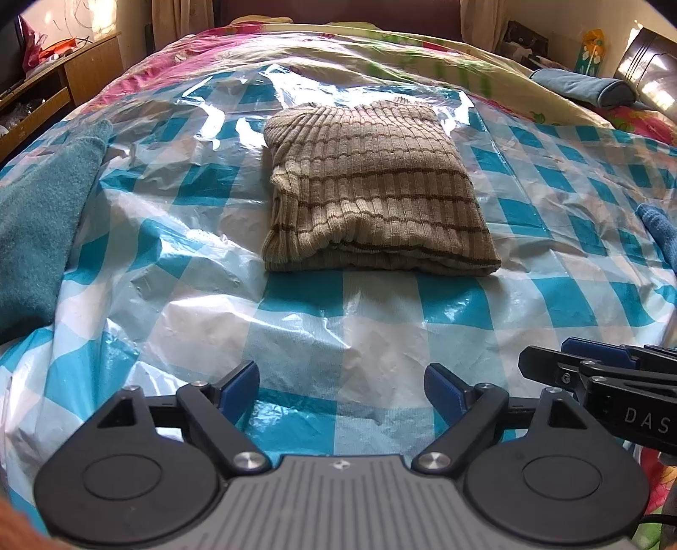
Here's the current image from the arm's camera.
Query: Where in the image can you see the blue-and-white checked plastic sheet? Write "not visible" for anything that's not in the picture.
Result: [296, 339]
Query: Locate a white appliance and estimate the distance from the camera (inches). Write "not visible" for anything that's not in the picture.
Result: not visible
